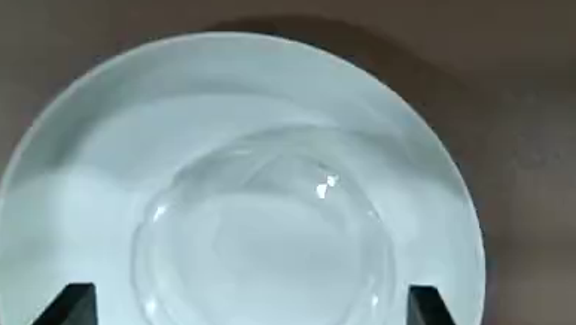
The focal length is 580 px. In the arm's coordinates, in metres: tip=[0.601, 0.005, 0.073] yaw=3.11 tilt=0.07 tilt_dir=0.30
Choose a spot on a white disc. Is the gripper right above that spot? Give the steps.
White disc: at (238, 245)
Going straight down, the gripper lands at: (280, 213)
Offset right in the image ≈ -0.017 m
Offset up in the image ≈ -0.014 m
Image right, in the arm's axes = (cos(yaw), sin(yaw)) = (cos(3.11), sin(3.11)) = (-1.000, 0.032)
Image up, in the arm's axes = (-sin(yaw), cos(yaw)) = (-0.032, -1.000)
Move = offset right × image right + offset up × image up = -0.017 × (-1.000, 0.032) + (-0.014) × (-0.032, -1.000) = (0.017, 0.013) m
Target = tip + move = (0.601, 0.005) + (0.017, 0.013) = (0.618, 0.018) m
Length of the move = √(0.017² + 0.013²) = 0.021 m
Lined up (within 0.02 m)? 0.021 ≥ 0.02, so no
